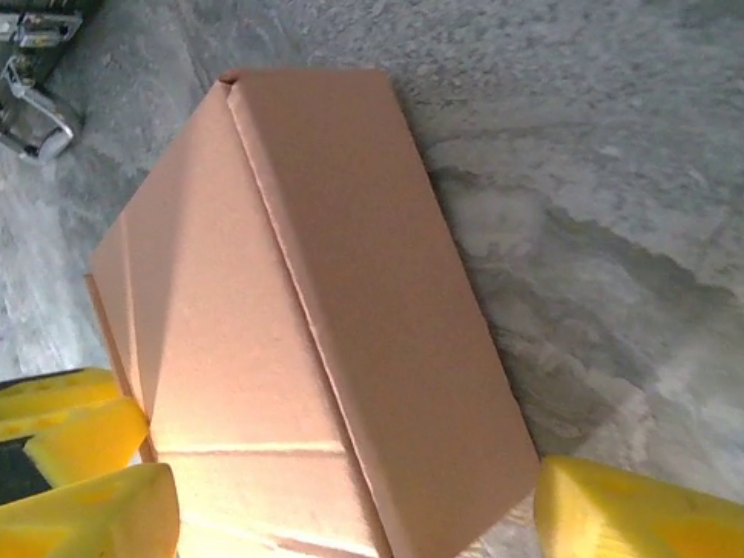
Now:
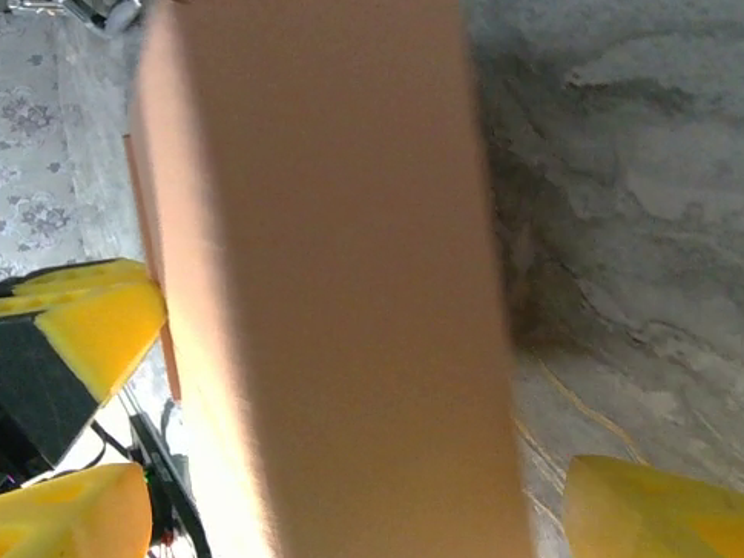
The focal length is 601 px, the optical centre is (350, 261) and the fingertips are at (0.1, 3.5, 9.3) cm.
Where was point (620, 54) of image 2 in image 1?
[434, 152]
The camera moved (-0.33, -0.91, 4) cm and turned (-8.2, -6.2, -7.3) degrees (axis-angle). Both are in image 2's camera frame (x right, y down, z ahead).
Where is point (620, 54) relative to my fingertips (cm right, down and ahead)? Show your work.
Match in image 1: (434, 152)
Lens distortion: small
Corrected for the turn = (434, 152) rotated by (8.2, 6.2, 7.3) degrees = (526, 73)
Parallax in x = 526 - 620 = -94 px
Pixels from centre = 526 - 350 = 176 px
Depth = (focal length * move right - pixels from centre * move ahead) / parallax = (601 * (-0.33) - 176 * 4) / (-94) = (-198.33 - 704) / (-94) = -902.33 / (-94) = 9.6 cm
Right of the camera = (x - centre x) * depth / focal length = (620 - 350) * 9.6 / 601 = 4.3 cm
Down from the camera = (y - centre y) * depth / focal length = (54 - 261) * 9.6 / 601 = -3.3 cm
From the fingertips = (right, down, depth) - fingertips = (4.3, -3.3, 9.6) - (0.1, 3.5, 9.3) = (4.2, -6.8, 0.3) cm
Would the fingertips close on that exact spot? no
